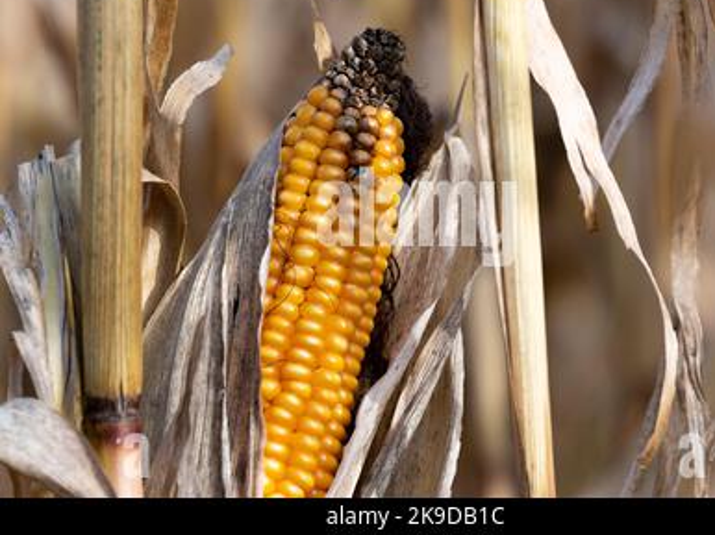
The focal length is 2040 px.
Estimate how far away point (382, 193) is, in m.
0.696
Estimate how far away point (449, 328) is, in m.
0.696
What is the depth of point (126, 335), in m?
0.631
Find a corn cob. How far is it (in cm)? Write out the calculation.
Pixel: (328, 271)
Edge pixels: (288, 497), (369, 30)
Apparent size = sqrt((369 - 288)^2 + (497 - 30)^2) = 474 px
Real size ≈ 16.0 cm
Depth = focal length * real size / apparent size = 2040 * 16.0 / 474 = 68.9 cm
